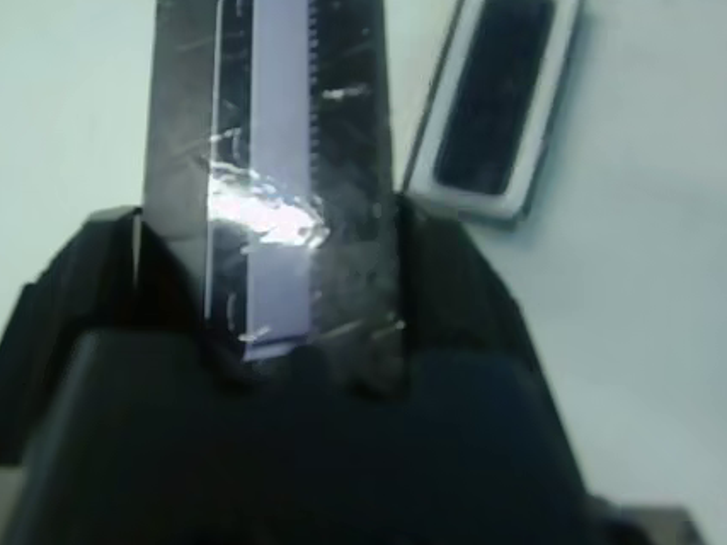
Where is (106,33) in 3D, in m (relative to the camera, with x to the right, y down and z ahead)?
(-0.158, -0.150, 0.285)

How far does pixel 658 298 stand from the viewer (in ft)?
0.72

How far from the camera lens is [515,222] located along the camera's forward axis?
0.707 feet

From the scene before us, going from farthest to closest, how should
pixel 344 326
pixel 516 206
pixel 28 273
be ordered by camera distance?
pixel 28 273, pixel 516 206, pixel 344 326

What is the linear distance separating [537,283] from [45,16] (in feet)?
1.10

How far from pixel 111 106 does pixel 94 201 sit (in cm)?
6.0

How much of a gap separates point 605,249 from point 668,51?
0.298ft

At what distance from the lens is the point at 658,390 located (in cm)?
21.4

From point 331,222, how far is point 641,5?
0.22 metres

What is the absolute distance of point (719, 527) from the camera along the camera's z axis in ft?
0.67

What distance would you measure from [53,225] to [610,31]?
11.91 inches

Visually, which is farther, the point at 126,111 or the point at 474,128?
the point at 126,111

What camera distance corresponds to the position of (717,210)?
0.727 ft

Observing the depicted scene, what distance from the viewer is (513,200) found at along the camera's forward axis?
0.21 meters

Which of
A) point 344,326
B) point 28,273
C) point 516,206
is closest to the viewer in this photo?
point 344,326

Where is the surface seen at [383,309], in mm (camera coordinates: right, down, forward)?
(3, 6, 88)

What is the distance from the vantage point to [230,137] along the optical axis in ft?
0.32

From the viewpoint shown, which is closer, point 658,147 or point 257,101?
point 257,101

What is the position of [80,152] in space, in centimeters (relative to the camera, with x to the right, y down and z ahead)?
(-16.8, -7.2, 27.5)

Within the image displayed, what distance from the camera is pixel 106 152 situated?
272 mm

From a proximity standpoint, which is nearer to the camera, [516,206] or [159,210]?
[159,210]

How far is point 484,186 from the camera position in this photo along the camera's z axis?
21.4 centimetres

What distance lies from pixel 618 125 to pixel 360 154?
18.0 centimetres
